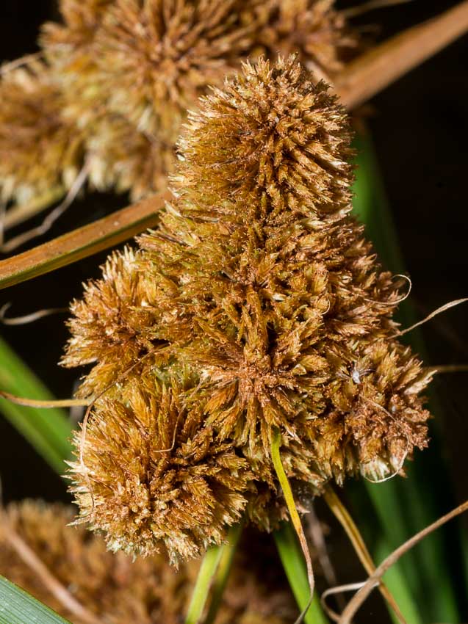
Is the spiky floret at [281, 292] more distant from the camera than 3.7 cm? (Y/N) Y.
Is pixel [289, 263] more distant from the camera than 3 cm? (Y/N) Y.
Is pixel [153, 447] more distant from the camera than 3 cm? (Y/N) Y.
Is pixel [388, 466] more distant from the camera than 9 cm? (Y/N) N.
